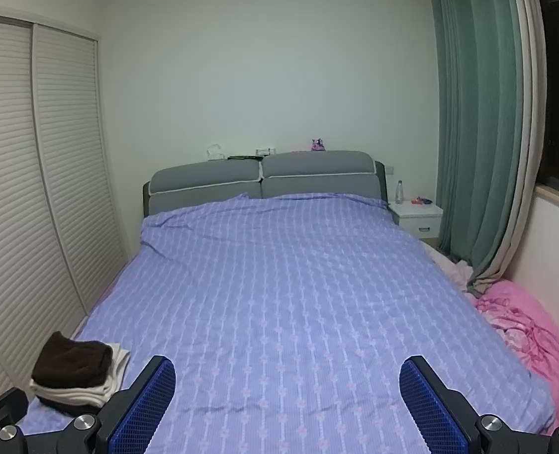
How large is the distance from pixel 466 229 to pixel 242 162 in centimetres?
176.4

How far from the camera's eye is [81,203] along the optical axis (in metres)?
1.970

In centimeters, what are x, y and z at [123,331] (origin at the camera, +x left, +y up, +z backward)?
(60.1, -38.1, -100.7)

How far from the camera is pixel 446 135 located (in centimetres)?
216.2

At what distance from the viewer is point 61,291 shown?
5.349 feet

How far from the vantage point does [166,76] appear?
86.90 inches

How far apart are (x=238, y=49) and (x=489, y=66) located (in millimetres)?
1841

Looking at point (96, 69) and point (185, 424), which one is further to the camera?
point (96, 69)

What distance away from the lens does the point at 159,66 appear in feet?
7.115

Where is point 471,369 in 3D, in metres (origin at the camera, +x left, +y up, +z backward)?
(-0.581, -0.409, -0.713)

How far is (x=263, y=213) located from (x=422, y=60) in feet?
6.160

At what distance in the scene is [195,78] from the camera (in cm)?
223.2

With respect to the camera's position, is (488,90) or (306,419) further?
(488,90)

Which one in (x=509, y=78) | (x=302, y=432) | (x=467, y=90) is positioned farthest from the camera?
(x=467, y=90)

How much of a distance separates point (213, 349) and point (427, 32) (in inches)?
109.96

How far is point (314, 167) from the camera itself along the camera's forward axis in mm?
2266

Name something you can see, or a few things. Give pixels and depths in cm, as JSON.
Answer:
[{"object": "bed", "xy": [282, 306], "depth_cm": 112.2}]

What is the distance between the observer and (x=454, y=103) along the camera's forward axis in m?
1.927
